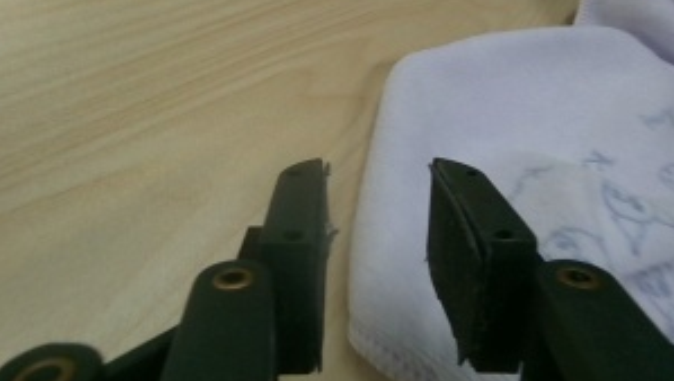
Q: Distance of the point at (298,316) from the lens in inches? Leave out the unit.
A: 2.9
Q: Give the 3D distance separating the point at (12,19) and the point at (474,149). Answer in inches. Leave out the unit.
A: 6.3
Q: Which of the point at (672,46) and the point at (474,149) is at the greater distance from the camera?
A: point at (672,46)
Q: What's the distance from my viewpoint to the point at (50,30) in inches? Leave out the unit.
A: 6.0
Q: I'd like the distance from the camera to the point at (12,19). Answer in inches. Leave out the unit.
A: 5.8
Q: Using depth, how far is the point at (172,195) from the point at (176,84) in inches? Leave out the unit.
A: 1.7
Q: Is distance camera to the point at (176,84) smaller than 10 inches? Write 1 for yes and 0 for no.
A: 1
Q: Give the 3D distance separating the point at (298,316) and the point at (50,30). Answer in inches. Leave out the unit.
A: 5.3
